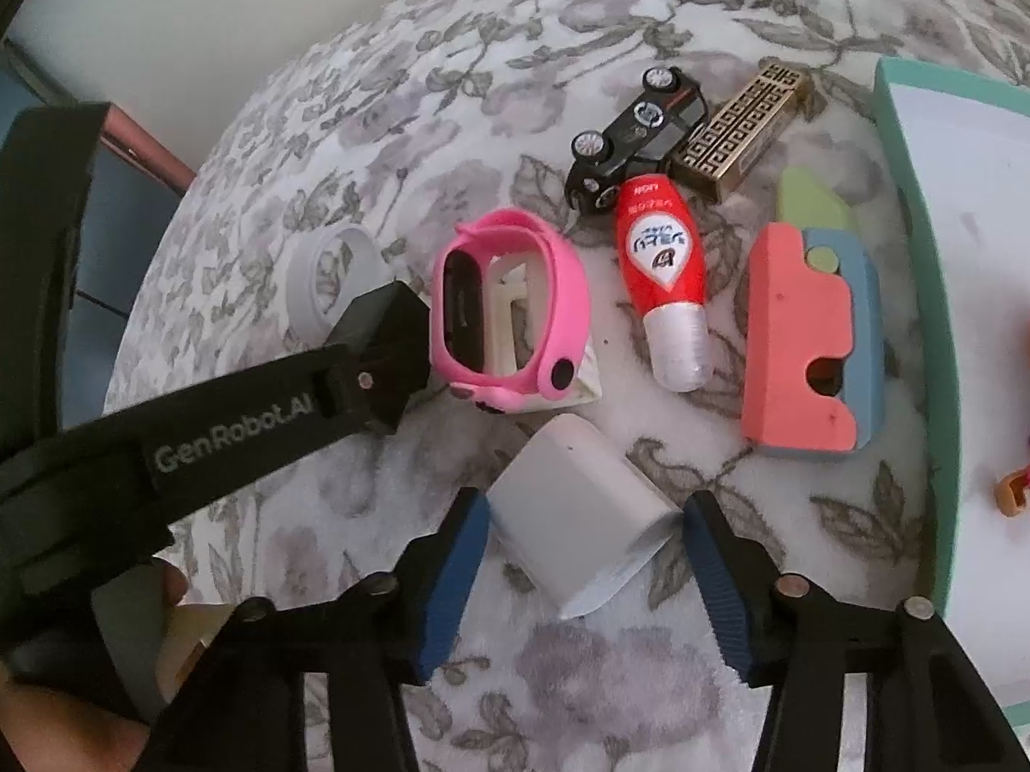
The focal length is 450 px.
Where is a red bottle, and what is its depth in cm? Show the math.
Location: (660, 247)
Opposite edges: (628, 292), (705, 273)
Size in pixels = √((705 − 628)² + (292 − 273)²) = 79 px
Actual size ≈ 2.5 cm
Depth = focal length × actual size / size in pixels = 450 × 2.5 / 79 = 14.2 cm
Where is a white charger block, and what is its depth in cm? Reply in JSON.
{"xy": [578, 515], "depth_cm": 10.5}
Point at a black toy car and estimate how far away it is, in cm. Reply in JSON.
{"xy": [655, 125], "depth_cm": 14.4}
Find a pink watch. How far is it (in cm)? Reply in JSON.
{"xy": [509, 237], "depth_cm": 13.1}
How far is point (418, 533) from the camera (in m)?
0.155
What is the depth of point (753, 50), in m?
0.173
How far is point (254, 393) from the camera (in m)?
0.062
